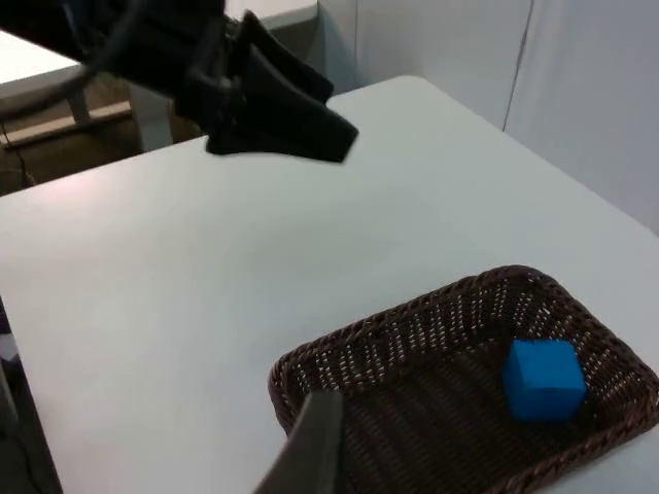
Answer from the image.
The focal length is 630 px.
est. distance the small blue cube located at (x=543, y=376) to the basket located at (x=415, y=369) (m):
0.120
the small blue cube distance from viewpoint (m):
0.529
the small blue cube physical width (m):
0.069
